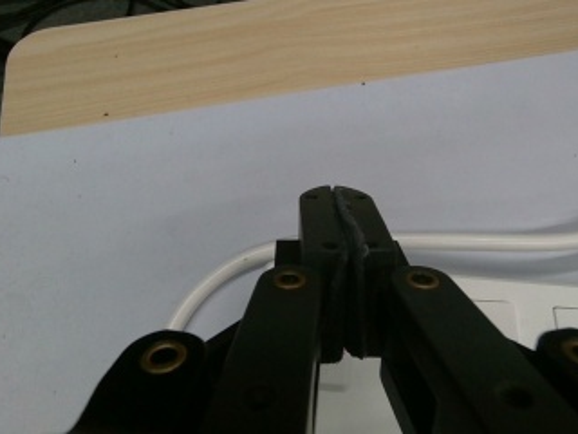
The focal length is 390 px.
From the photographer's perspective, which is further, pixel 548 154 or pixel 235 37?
pixel 235 37

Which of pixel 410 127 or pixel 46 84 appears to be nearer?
pixel 410 127

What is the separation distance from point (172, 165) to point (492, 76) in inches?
6.98

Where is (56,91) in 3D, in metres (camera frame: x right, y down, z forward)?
(-0.140, -0.076, 0.241)

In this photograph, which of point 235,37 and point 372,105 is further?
point 235,37

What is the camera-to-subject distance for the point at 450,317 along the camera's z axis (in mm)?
63

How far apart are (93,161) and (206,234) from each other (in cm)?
7.0

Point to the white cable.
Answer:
(501, 241)

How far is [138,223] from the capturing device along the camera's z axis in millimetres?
181

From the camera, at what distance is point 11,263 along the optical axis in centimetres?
17.4

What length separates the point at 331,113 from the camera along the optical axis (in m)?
0.203

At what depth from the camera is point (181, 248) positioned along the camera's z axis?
17.6 centimetres

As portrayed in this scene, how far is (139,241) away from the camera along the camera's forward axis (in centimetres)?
17.7

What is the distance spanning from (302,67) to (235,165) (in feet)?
0.308

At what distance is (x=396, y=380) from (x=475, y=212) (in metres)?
0.129

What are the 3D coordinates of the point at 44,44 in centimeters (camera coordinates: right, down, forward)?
(-15.8, -11.1, 25.8)

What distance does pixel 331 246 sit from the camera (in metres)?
0.082

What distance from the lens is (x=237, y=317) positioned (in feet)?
0.537
